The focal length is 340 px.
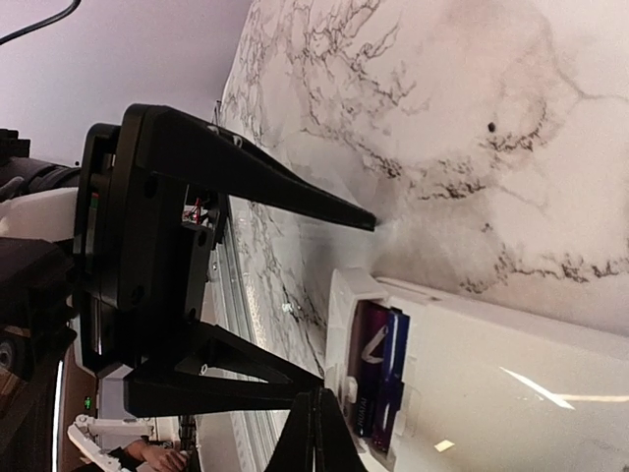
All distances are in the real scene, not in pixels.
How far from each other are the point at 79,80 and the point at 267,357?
0.604 metres

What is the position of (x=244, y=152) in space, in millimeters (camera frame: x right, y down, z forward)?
(-19, -24, 99)

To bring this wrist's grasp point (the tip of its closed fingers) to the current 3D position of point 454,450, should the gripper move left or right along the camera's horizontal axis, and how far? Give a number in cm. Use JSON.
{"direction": "right", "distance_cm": 2.9}

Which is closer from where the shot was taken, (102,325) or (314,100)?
(102,325)

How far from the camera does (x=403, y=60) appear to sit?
0.110m

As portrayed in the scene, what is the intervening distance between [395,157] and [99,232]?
104mm

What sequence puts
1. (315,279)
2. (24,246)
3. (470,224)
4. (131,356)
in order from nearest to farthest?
(24,246), (470,224), (131,356), (315,279)

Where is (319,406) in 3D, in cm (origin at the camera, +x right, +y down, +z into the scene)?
(0.3, 4.5, 8.0)

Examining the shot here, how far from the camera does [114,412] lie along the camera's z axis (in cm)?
257.8

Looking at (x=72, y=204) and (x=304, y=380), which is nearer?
(x=72, y=204)

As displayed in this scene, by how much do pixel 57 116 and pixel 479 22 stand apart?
27.46 inches

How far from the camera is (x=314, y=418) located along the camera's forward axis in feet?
0.248

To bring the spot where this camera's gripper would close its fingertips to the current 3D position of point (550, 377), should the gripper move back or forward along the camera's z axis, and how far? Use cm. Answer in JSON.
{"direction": "back", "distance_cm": 5.2}

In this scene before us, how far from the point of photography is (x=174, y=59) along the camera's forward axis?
19.57 inches

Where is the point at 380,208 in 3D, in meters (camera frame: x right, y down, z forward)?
(0.027, -0.009, 0.119)

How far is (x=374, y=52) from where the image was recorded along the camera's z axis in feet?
0.415

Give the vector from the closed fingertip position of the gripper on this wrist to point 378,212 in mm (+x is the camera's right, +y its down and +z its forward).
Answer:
(24, -59, 27)

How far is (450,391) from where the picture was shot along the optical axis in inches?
2.39

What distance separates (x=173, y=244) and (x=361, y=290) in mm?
87

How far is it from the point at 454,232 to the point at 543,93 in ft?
0.144

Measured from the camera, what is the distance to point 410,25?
0.347 feet

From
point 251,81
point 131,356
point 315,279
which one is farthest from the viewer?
point 251,81

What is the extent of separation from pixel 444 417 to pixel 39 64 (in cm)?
69.7

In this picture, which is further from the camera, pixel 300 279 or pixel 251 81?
pixel 251 81

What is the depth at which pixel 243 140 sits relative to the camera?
0.139 m

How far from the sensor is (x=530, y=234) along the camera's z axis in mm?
65

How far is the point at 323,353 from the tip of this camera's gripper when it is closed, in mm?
55
